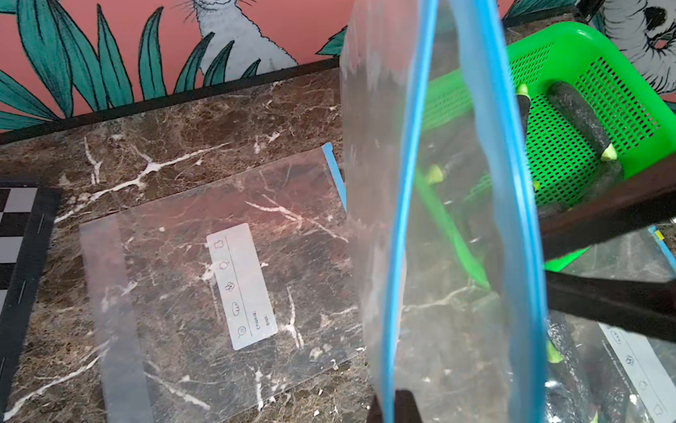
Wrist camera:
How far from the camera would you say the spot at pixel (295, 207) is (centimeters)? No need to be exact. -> 50 centimeters
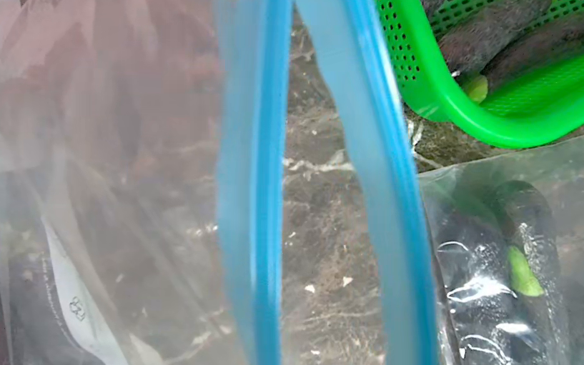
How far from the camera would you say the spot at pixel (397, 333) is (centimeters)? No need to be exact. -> 10 centimeters
